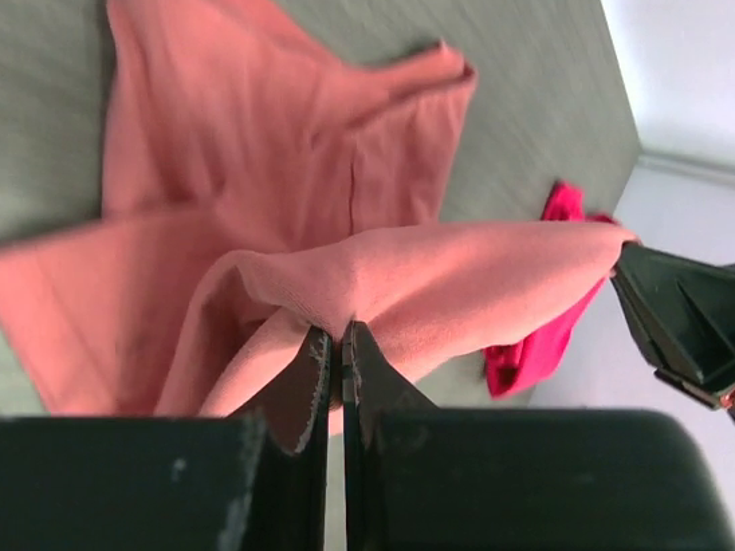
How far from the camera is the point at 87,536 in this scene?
0.095ft

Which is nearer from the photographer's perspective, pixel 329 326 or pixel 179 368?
pixel 329 326

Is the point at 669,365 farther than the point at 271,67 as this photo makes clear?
Yes

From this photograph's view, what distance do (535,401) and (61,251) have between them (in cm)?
76.5

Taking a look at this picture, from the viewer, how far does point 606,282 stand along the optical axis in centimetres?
80.4

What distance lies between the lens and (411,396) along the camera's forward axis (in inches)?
3.56

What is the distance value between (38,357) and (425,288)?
14.9 centimetres

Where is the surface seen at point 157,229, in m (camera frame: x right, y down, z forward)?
(-0.087, -0.019, 0.214)

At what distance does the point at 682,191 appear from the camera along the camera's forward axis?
78.1 centimetres

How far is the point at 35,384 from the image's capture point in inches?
7.85

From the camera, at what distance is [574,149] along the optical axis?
22.08 inches

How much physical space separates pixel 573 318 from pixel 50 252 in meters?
0.625

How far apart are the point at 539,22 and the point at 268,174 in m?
0.280

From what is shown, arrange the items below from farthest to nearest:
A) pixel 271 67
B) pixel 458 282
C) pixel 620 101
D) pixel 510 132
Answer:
pixel 620 101 → pixel 510 132 → pixel 271 67 → pixel 458 282

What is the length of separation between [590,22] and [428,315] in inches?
16.84

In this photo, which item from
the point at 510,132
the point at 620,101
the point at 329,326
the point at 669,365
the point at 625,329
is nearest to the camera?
the point at 329,326

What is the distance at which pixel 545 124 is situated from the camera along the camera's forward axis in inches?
18.93

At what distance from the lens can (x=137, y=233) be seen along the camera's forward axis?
8.20 inches

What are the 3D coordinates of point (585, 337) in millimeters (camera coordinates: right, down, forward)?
(331, 94, 809)

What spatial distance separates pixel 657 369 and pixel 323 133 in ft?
0.780

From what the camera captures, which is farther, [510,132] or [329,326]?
[510,132]

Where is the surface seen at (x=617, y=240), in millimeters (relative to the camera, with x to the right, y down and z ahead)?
(128, -18, 273)

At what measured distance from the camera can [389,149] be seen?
0.311 meters
